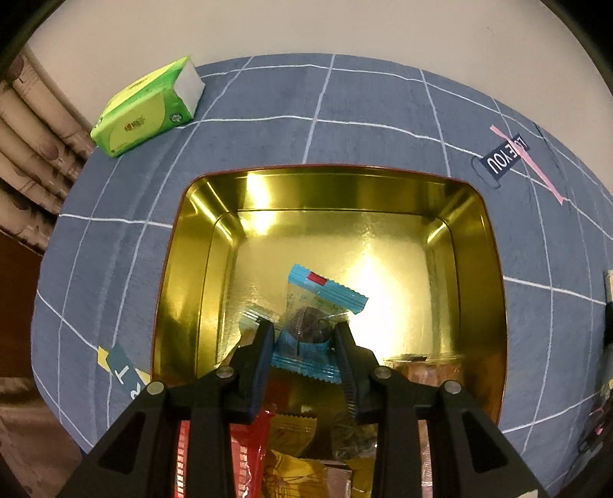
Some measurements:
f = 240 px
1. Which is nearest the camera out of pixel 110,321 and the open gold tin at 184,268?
the open gold tin at 184,268
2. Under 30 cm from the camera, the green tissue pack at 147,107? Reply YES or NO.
YES
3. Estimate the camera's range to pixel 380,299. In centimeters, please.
approximately 14.0 cm
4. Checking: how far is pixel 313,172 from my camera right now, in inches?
approximately 4.7 in
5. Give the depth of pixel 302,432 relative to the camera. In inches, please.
approximately 4.5 in
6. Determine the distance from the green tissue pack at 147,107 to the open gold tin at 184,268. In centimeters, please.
approximately 20.3 cm
